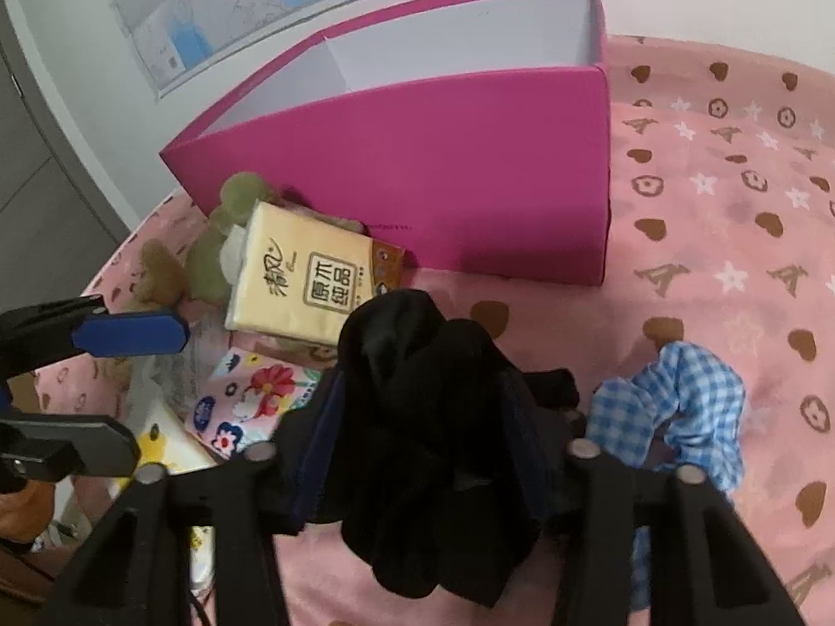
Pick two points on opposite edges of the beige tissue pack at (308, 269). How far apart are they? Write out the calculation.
Physical size: about 5.1 cm
Endpoints: (292, 338), (321, 220)
Apparent size = sqrt((321 - 292)^2 + (338 - 220)^2) = 122 px
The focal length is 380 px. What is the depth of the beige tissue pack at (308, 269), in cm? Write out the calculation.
Depth = focal length * physical size / apparent size = 380 * 5.1 / 122 = 15.9 cm
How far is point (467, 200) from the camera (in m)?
0.158
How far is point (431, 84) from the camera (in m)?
0.119
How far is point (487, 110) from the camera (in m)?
0.120
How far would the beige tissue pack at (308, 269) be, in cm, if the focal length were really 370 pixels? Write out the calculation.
Depth = focal length * physical size / apparent size = 370 * 5.1 / 122 = 15.5 cm
